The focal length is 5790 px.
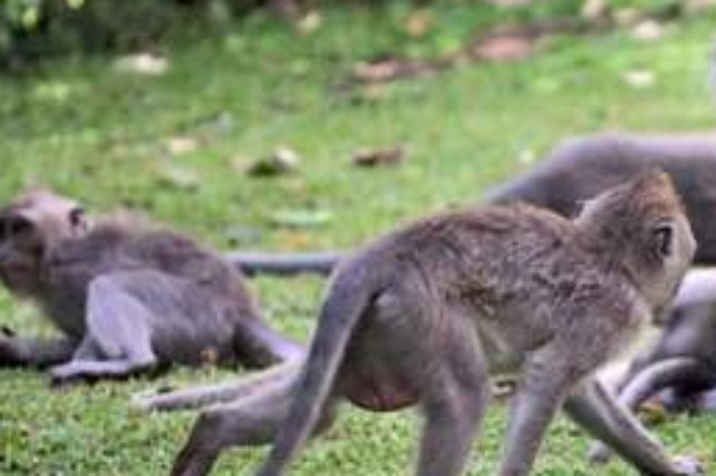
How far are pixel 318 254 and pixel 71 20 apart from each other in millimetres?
8832

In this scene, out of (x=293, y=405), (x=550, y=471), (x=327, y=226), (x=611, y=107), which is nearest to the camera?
(x=293, y=405)

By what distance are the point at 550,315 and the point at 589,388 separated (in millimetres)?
464

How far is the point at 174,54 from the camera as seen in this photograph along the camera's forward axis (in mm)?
27563

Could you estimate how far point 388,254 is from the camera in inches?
462

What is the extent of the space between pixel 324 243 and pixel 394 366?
8365 millimetres

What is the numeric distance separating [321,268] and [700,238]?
4.37ft

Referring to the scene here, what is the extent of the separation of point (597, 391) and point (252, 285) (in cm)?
588

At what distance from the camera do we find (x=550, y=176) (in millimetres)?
18744

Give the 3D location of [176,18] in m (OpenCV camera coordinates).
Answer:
(-0.89, -1.08, 28.42)

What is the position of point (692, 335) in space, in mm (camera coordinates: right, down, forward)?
(925, 270, 16012)

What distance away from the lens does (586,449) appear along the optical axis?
1417cm

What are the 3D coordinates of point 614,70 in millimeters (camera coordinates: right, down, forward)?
(1135, -740, 25624)

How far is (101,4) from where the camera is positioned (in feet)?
92.3

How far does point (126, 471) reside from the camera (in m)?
13.6

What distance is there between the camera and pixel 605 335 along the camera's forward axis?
1222 cm

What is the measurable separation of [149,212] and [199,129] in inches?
135

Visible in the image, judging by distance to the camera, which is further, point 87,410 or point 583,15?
point 583,15

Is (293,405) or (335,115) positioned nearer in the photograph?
(293,405)

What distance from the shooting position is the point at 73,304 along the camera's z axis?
17.1 m

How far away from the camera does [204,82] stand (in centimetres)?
2633

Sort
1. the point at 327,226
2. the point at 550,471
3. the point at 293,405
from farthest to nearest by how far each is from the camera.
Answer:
the point at 327,226, the point at 550,471, the point at 293,405
